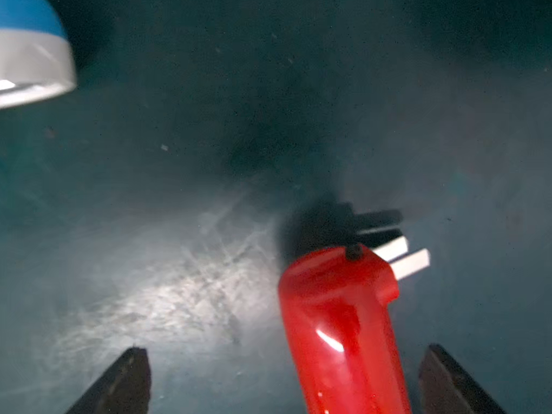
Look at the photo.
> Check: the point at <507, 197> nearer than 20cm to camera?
Yes
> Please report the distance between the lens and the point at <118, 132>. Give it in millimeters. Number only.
124
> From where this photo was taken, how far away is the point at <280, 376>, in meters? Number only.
0.161
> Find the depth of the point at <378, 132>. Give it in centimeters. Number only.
13.2
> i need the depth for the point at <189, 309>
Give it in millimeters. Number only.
148
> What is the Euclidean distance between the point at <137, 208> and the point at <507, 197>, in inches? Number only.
5.6
